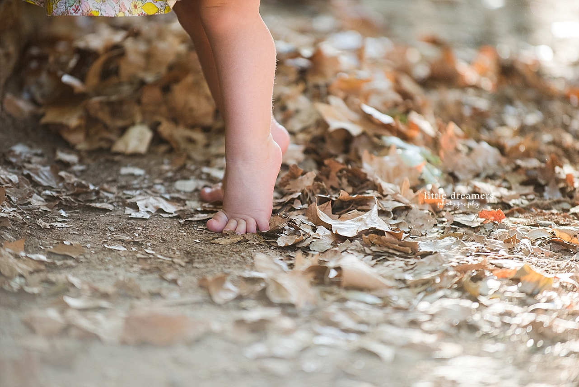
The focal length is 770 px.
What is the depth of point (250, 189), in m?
0.982
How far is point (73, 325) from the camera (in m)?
0.745
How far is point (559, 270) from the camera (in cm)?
88.4
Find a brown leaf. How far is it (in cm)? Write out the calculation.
Location: (160, 328)
Opposite edges: (123, 328), (206, 328)
Size in the image = 206 - 123 = 83 px
Real size ≈ 8.0 cm
Distance = focal length × real size / size in the image = 770 × 8.0 / 83 = 74.2 cm
